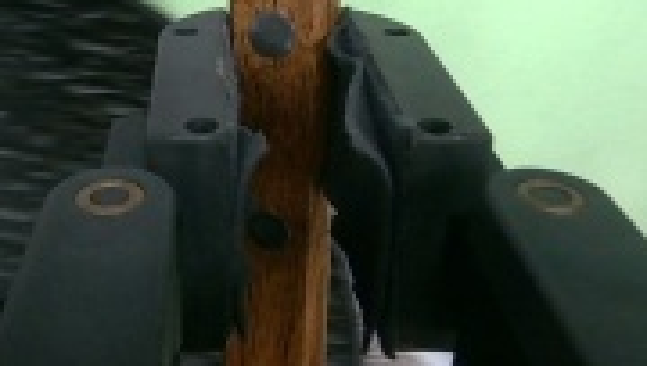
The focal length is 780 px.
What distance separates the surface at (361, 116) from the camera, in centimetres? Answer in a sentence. The estimated depth of the surface at (361, 116) from the camera is 9.0 centimetres.
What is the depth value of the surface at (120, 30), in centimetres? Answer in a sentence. Measured from the camera, the surface at (120, 30) is 17.6 centimetres away.
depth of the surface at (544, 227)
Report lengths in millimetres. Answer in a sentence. The distance between the lens and the surface at (544, 227) is 75 millimetres.
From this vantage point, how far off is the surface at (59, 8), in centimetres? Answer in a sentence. The surface at (59, 8) lies at roughly 17.2 centimetres from the camera.
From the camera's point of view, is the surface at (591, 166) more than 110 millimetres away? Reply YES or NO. YES.
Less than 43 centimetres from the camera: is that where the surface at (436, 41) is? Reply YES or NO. YES.
